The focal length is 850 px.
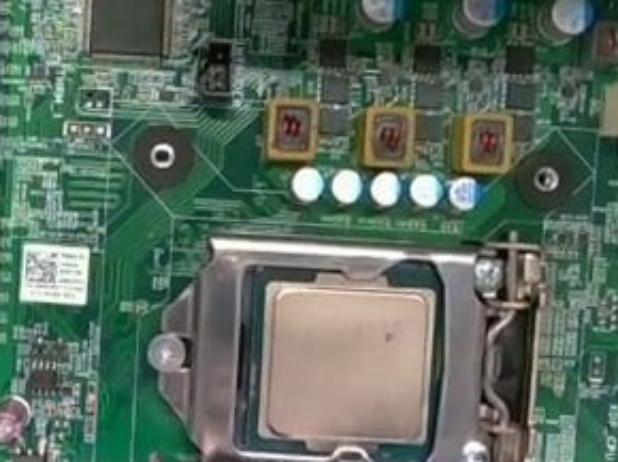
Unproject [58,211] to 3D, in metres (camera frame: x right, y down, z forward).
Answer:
(-0.049, -0.004, 0.160)

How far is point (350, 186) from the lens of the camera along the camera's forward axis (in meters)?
0.159

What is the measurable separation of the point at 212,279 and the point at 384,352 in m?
0.036

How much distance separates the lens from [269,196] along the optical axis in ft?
0.544

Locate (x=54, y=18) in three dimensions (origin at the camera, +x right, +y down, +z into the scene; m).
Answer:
(-0.049, -0.041, 0.159)

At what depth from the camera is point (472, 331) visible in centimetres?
16.7

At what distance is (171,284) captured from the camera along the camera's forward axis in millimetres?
163

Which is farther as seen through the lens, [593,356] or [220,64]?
[593,356]

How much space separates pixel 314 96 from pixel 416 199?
0.028 m

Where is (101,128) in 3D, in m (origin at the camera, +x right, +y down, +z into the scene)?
(-0.040, -0.020, 0.160)

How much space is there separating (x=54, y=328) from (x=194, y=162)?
0.043 metres

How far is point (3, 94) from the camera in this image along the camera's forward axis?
0.158m

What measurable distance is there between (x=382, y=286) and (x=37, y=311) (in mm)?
67

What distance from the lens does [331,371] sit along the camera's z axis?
0.163 meters

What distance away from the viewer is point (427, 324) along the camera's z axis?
164 millimetres

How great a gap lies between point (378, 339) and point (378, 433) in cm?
1.8

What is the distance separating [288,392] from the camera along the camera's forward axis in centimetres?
16.3

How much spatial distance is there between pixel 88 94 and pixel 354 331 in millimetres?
68

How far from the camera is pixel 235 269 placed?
0.529 ft
